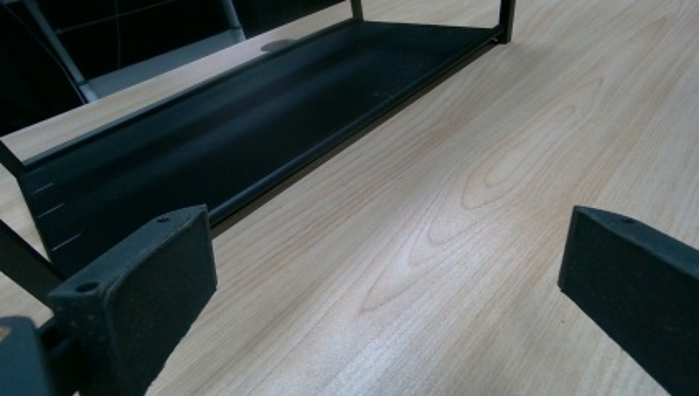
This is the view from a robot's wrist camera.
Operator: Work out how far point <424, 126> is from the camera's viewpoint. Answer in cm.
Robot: 34.1 cm
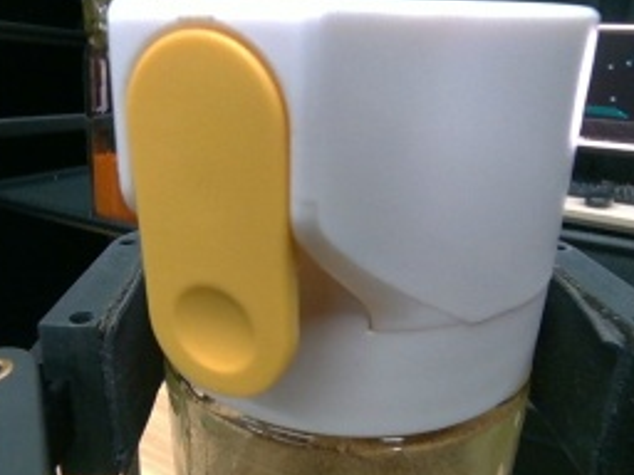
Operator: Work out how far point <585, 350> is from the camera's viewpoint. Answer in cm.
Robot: 7.5 cm
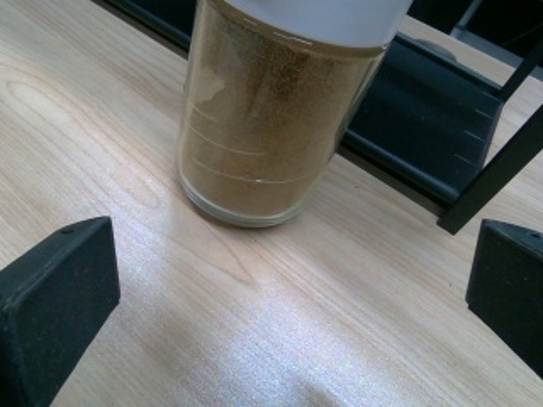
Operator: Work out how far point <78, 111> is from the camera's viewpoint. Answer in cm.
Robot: 12.8 cm
